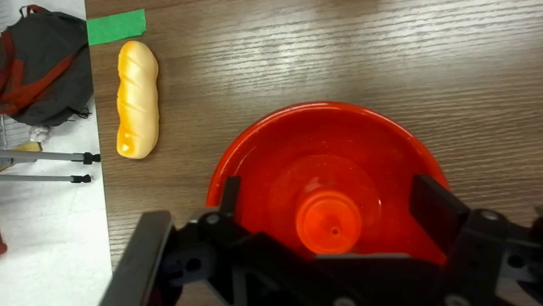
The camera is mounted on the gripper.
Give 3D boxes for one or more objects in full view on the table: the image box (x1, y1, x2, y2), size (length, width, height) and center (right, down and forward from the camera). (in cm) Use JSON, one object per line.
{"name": "toy bread loaf", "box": [117, 41, 159, 159], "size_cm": [9.6, 3.1, 2.5], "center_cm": [-11.2, -4.4, 27.0]}

